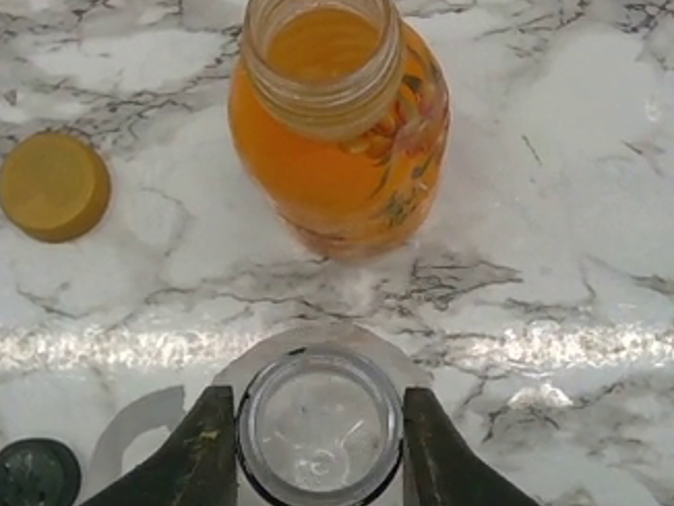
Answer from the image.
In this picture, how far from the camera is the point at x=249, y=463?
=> 13.5 cm.
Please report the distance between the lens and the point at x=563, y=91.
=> 30.5 cm.
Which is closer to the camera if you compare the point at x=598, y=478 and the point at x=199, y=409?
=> The point at x=199, y=409.
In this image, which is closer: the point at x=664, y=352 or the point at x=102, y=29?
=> The point at x=664, y=352.
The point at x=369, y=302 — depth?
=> 29.2 cm.
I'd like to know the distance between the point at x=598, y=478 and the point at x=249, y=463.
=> 17.6 cm.
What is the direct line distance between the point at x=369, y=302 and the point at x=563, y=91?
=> 10.8 cm.
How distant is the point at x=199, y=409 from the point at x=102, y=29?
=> 23.4 cm.
